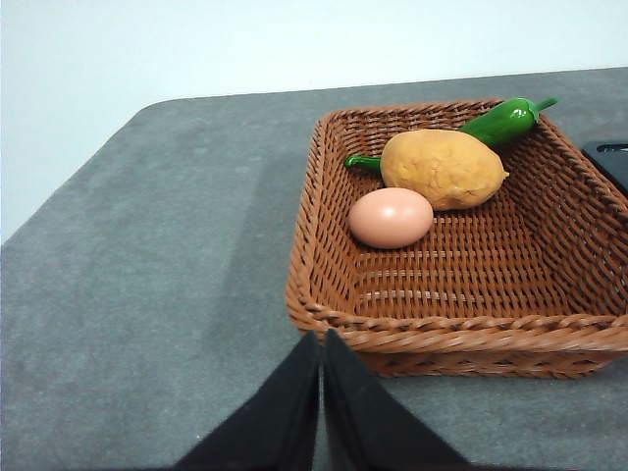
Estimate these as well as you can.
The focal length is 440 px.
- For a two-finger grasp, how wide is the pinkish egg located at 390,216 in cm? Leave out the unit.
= 5.9
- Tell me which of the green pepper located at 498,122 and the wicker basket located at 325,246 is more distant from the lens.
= green pepper
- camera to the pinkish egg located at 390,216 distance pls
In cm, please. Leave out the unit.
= 30.2
